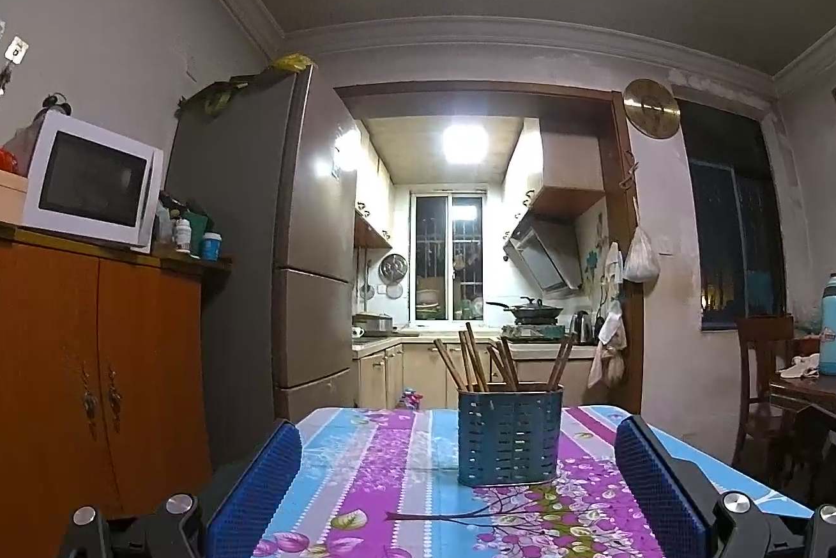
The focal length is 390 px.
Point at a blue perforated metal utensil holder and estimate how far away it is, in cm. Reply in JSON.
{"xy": [508, 433], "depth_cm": 51.7}
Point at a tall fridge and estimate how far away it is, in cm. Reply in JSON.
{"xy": [260, 168], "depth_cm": 108.3}
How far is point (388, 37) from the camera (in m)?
1.736
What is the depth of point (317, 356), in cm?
124.4
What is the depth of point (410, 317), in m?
3.936
